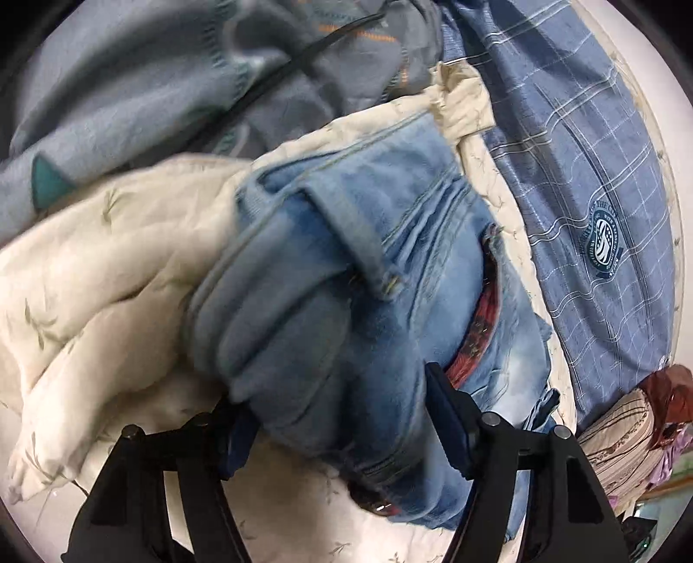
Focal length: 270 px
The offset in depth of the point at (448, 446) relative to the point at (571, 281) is -284mm.
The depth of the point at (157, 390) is 77mm.
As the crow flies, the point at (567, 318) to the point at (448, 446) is 518mm.
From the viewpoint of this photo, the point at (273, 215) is 68mm away.
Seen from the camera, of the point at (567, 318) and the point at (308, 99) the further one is the point at (567, 318).
